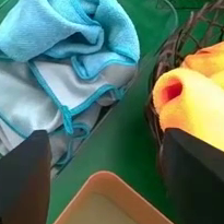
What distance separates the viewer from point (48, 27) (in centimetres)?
31.1

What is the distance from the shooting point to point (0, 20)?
45.9cm

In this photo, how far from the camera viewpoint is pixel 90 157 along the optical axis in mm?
419

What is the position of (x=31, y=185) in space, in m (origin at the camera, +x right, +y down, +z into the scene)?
(-0.018, 0.016, 0.077)

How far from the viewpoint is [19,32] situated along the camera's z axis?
1.065ft

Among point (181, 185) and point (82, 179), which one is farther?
point (82, 179)

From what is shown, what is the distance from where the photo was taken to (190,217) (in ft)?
0.299

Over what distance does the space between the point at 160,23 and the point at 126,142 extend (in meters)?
0.179

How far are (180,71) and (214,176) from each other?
0.814ft

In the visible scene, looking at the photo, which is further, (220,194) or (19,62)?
(19,62)

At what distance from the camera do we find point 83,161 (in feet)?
1.364

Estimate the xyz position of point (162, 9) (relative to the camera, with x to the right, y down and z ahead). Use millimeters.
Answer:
(70, -146, 505)

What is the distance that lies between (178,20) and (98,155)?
0.735 ft

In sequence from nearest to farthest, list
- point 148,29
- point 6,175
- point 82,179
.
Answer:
point 6,175 < point 82,179 < point 148,29

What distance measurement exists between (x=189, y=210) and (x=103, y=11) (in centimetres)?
26.1

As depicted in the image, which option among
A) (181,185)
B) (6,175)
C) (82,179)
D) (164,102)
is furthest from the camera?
(82,179)

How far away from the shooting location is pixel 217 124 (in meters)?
0.304

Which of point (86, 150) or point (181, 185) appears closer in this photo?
point (181, 185)

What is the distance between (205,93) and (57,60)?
143mm

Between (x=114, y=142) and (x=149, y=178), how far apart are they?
58 millimetres

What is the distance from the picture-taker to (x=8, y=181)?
0.071m

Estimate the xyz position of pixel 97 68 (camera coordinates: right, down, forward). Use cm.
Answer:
(-1.4, -4.1, 32.8)

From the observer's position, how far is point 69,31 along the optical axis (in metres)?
0.311
